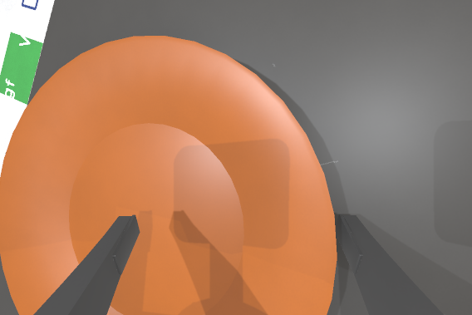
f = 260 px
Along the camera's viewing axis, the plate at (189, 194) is 15 cm out.
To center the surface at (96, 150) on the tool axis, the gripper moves 9 cm left and 1 cm up.
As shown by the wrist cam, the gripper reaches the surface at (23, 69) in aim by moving up.
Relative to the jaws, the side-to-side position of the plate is 3 cm left.
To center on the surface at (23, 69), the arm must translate left.
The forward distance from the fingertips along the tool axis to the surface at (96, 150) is 6 cm.
